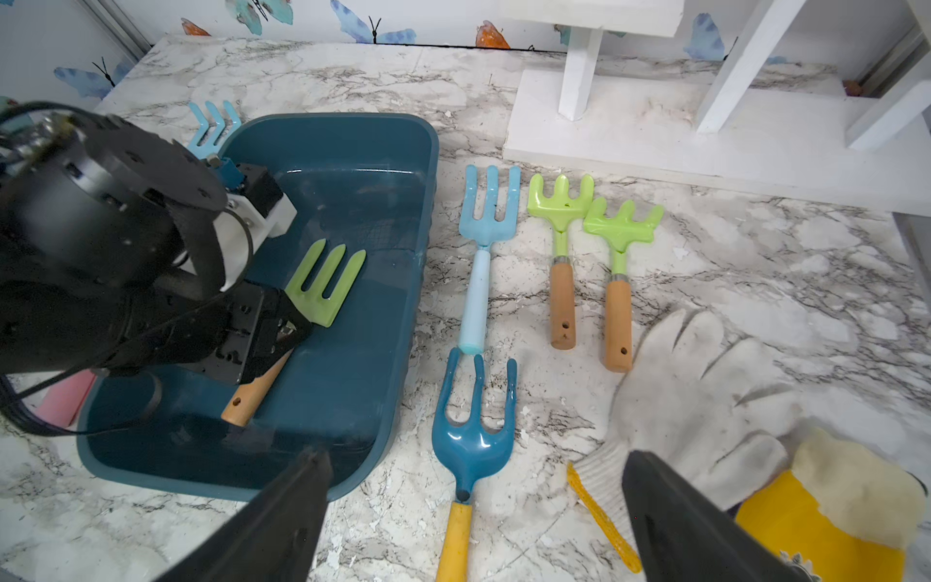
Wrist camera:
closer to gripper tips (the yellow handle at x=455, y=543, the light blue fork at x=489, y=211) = yellow handle
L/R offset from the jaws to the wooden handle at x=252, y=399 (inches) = left 7.7
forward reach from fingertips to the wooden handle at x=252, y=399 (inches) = 6.1
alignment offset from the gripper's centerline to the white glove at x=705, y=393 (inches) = right 7.9, down 4.4
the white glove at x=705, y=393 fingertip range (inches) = 10.8
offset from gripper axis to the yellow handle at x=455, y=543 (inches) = left 0.4, down 7.0
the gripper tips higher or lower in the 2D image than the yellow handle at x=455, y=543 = higher
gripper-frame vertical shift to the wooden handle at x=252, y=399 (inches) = down 4.9
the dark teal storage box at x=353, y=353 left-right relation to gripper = left
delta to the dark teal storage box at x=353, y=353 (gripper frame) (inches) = left 4.5, down 4.3, forward 7.7
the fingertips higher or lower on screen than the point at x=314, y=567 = higher
